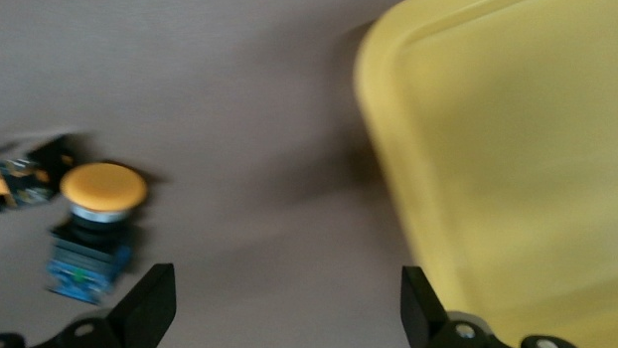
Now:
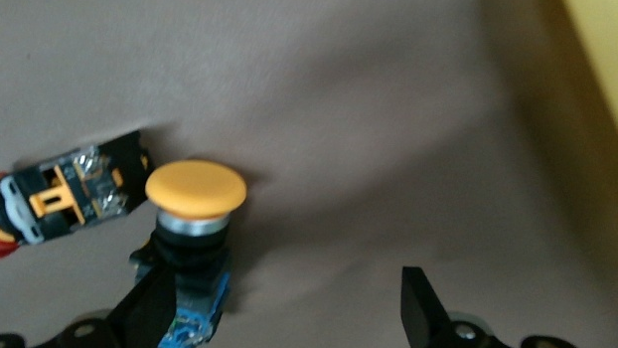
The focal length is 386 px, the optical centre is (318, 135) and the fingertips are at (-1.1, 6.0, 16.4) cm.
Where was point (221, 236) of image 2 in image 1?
[122, 223]
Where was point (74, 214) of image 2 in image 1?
[6, 200]
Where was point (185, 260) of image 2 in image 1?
[92, 237]
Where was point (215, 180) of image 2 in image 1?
[119, 184]
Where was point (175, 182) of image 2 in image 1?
[87, 184]
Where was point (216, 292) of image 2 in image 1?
[117, 260]
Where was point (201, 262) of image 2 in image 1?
[105, 240]
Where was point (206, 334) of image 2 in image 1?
[107, 290]
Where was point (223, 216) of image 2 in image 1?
[123, 211]
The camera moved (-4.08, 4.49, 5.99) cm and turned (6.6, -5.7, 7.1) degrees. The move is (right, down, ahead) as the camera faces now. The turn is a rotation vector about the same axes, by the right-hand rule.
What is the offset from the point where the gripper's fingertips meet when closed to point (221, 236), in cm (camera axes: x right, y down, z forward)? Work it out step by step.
In image 1: (122, 223)
Lens distortion: small
Corrected for the turn = (122, 223) rotated by (-6.6, 5.7, -7.1) degrees = (177, 288)
Shift in y = 288 − 236 = 52 px
Pixels from centre = 288 − 135 = 153 px
Depth = (focal length × move down − pixels from centre × move ahead) ÷ shift = (386 × 4.49 − 153 × 5.99) ÷ 52 = (1733.14 − 916.47) ÷ 52 = 816.67 ÷ 52 = 15.7 cm
Right of the camera = (x − centre x) × depth ÷ focal length = (221 − 318) × 15.7 ÷ 386 = -3.9 cm
Down from the camera = (y − centre y) × depth ÷ focal length = (236 − 135) × 15.7 ÷ 386 = 4.1 cm
Offset = (right, down, depth) − fingertips = (-3.9, 4.1, 15.7) − (-1.1, 6.0, 16.4) = (-2.8, -1.9, -0.7) cm
Between the fingers? no
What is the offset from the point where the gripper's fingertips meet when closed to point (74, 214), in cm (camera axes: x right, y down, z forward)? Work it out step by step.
In image 1: (6, 200)
Lens distortion: small
Corrected for the turn = (6, 200) rotated by (-6.6, 5.7, -7.1) degrees = (69, 275)
Shift in y = 275 − 214 = 61 px
Pixels from centre = 275 − 135 = 140 px
Depth = (focal length × move down − pixels from centre × move ahead) ÷ shift = (386 × 4.49 − 140 × 5.99) ÷ 61 = (1733.14 − 838.6) ÷ 61 = 894.54 ÷ 61 = 14.7 cm
Right of the camera ≈ -9.5 cm
Down from the camera ≈ 3.0 cm
Offset = (right, down, depth) − fingertips = (-9.5, 3.0, 14.7) − (-1.1, 6.0, 16.4) = (-8.4, -3.0, -1.7) cm
Between the fingers? no
